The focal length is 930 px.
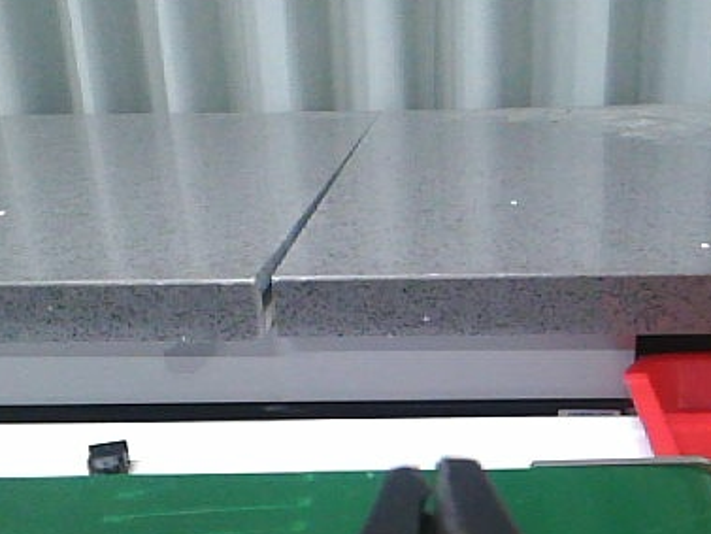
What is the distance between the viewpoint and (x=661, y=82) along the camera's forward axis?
107.2cm

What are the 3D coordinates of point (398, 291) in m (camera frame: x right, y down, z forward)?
(0.025, 0.014, 0.537)

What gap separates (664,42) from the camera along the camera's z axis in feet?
3.481

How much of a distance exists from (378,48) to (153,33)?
26.8cm

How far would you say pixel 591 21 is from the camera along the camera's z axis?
1052 millimetres

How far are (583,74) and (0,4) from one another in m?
0.692

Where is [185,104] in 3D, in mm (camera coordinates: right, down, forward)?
(-205, -197, 1159)

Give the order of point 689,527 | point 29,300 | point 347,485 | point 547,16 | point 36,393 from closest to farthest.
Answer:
point 689,527 < point 347,485 < point 29,300 < point 36,393 < point 547,16

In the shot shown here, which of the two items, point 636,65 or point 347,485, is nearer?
point 347,485

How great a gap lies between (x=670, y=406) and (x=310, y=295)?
0.226 m

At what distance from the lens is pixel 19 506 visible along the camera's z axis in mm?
381

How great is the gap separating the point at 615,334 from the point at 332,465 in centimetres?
18.0

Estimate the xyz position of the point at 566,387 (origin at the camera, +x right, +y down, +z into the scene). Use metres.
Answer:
(0.130, 0.074, 0.562)

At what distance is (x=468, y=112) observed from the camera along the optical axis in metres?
1.066

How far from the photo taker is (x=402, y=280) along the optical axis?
0.534m

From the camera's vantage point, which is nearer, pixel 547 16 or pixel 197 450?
pixel 197 450

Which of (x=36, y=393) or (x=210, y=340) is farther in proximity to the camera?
(x=36, y=393)

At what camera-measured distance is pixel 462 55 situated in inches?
42.86

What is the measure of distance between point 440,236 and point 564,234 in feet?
0.265

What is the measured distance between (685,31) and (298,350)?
709mm

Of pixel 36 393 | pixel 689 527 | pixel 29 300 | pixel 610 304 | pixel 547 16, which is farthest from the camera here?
pixel 547 16

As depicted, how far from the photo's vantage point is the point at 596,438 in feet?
1.742

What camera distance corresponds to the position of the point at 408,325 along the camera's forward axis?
0.543 m
